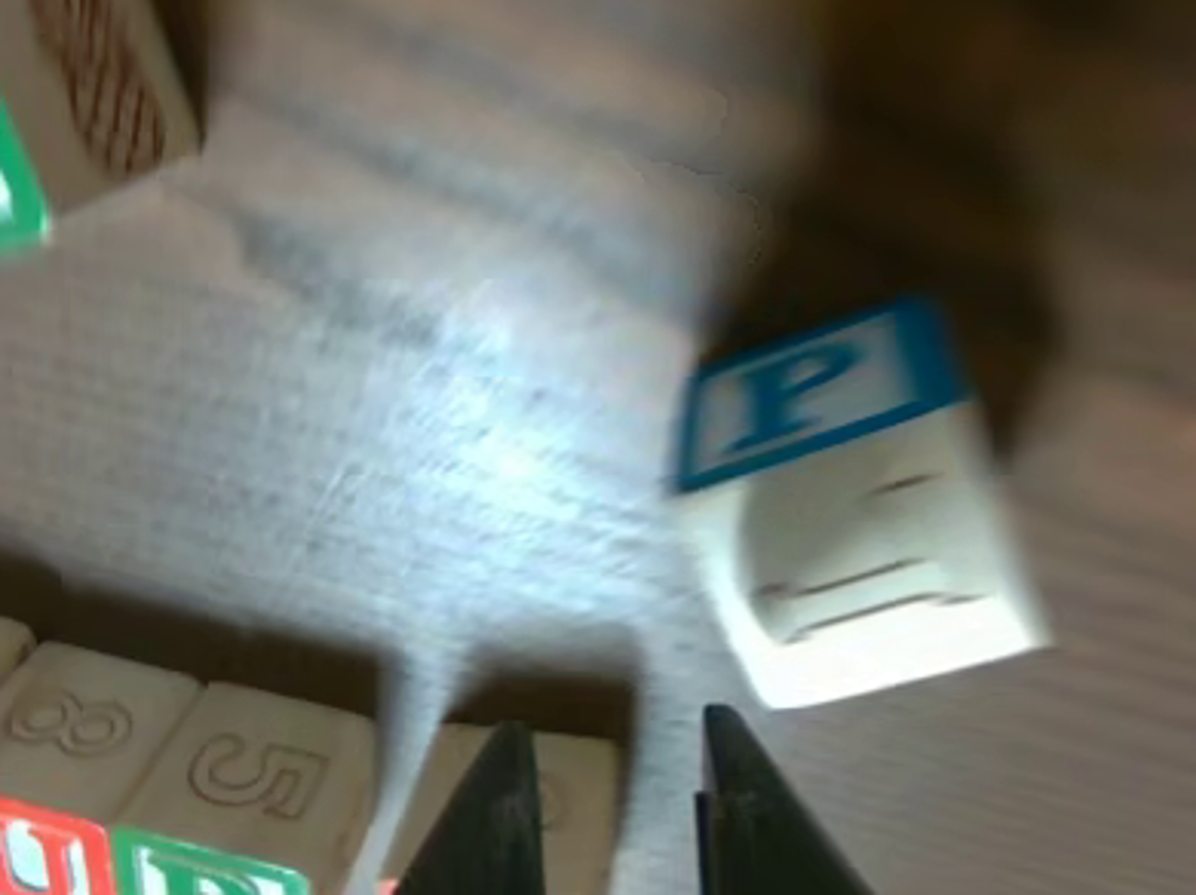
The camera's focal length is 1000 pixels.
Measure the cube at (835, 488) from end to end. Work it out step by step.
True size: about 4.0 cm
Opposite edges: (791, 341), (895, 684)
Size in pixels = sqrt((895 - 791)^2 + (684 - 341)^2) = 358 px
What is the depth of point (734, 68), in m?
0.109
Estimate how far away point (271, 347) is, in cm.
13.4
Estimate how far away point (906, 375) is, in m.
0.100
